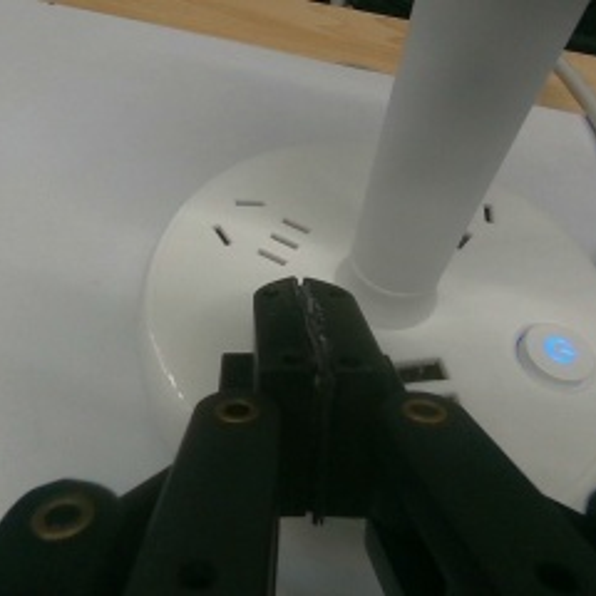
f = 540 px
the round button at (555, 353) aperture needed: 1.7 cm
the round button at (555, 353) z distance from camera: 12.0 cm
